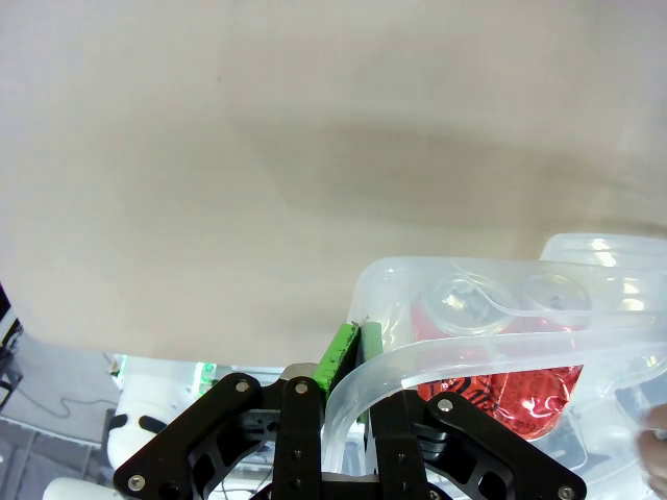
**Question:** Depth check: which is nearer the camera, the surface at [563, 249] or the surface at [312, 168]?
**Answer:** The surface at [312, 168].

**Question:** Distance of the surface at [545, 120] from the lens?
**Answer:** ~287 millimeters.

**Question:** How far does the surface at [122, 323] lie from the point of view of this shot?
**Answer:** ~396 millimeters.

**Question:** From where this photo was taken, how far away is the surface at [353, 236]?
**Answer:** ~347 millimeters.

